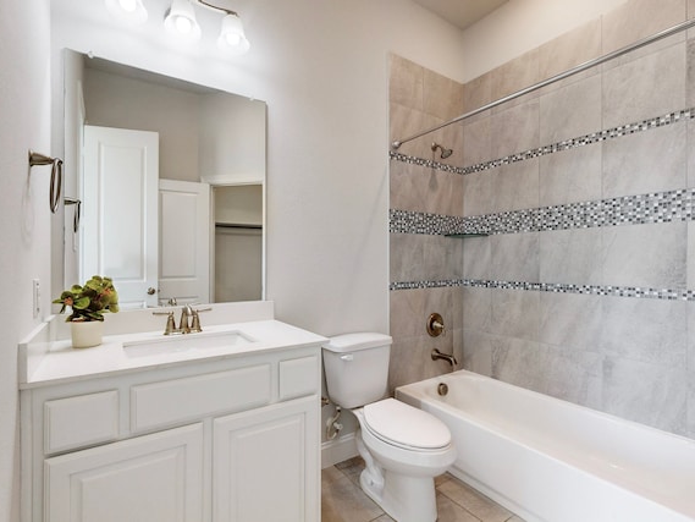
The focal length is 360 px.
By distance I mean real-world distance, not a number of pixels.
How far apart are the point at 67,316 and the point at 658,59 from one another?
2.92 meters

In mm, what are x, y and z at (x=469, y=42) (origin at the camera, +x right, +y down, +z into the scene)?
(920, -1651, 2705)

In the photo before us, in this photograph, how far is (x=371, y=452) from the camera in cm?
171

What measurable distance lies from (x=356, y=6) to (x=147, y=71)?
4.38 feet

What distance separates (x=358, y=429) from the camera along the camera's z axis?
83.9 inches

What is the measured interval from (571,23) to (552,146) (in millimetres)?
715

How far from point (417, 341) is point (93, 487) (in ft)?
6.18

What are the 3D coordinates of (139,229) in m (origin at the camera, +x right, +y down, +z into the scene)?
(-0.92, -0.14, 1.57)

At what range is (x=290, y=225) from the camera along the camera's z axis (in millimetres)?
1944

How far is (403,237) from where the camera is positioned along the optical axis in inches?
94.3

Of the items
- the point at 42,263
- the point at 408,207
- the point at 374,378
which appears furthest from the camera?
the point at 408,207

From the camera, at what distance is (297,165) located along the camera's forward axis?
1.97m

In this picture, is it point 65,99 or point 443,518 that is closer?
point 65,99

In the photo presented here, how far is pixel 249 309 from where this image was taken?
1810 millimetres

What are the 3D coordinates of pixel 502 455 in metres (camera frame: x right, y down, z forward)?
(0.75, 0.94, 1.74)

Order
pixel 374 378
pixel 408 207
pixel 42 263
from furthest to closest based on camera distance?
pixel 408 207 → pixel 374 378 → pixel 42 263

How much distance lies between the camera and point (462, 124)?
2712 millimetres

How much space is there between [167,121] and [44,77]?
45 cm

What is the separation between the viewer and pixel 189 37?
63.1 inches

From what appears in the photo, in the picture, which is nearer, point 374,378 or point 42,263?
point 42,263

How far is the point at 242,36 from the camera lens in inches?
67.1

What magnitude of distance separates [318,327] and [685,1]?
241cm
